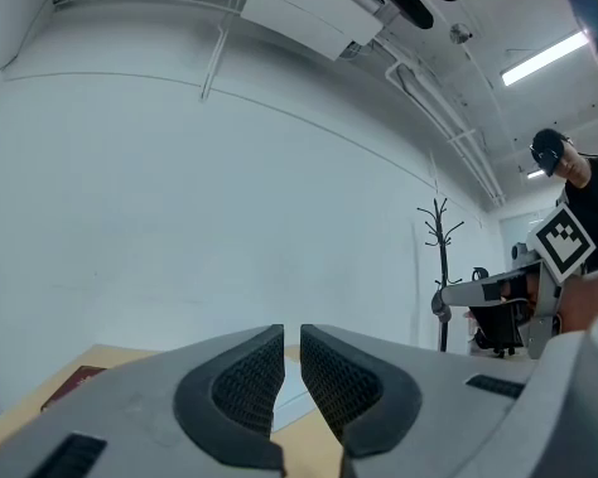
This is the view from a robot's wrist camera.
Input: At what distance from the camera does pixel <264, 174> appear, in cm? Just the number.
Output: 94.7
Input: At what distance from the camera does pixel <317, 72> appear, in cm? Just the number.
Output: 136.8
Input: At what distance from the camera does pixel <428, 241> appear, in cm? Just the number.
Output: 171.6
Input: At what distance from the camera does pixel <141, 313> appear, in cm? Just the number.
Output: 58.7
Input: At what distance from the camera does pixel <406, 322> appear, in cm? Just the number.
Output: 135.4
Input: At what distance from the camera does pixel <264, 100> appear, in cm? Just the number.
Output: 103.1
